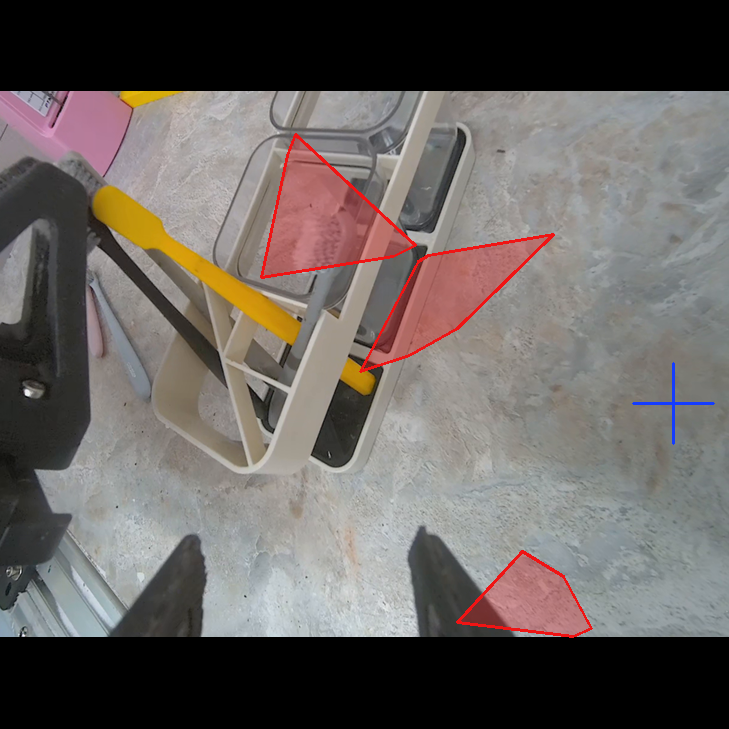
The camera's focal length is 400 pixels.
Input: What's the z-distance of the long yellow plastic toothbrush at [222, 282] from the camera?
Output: Approx. 17 cm
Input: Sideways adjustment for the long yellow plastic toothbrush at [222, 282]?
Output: Left: 4 cm
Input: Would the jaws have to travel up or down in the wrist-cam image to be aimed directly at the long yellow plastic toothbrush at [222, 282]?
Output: Up
